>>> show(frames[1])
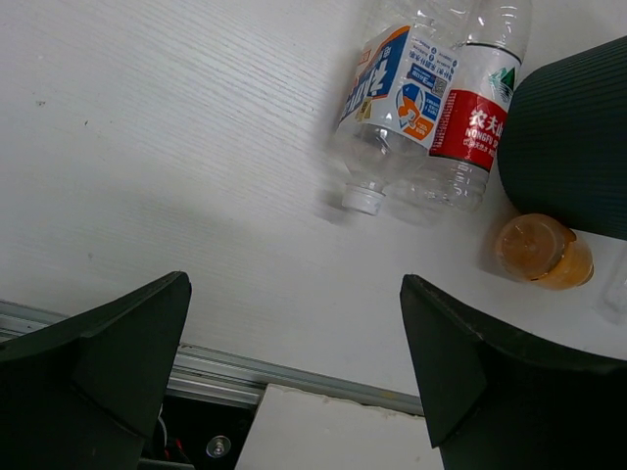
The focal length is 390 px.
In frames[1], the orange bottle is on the right.
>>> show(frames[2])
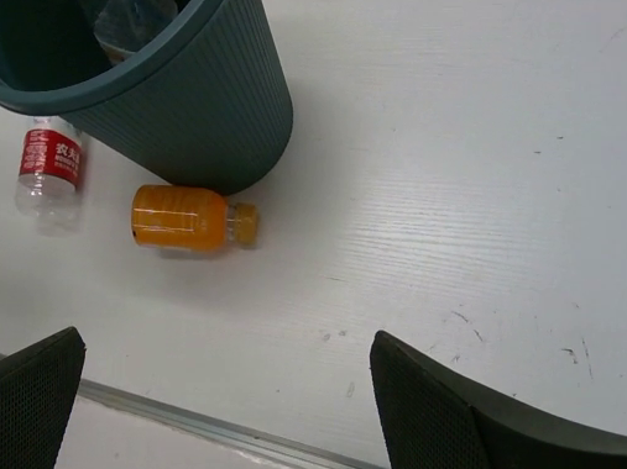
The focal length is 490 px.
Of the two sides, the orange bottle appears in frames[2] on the left.
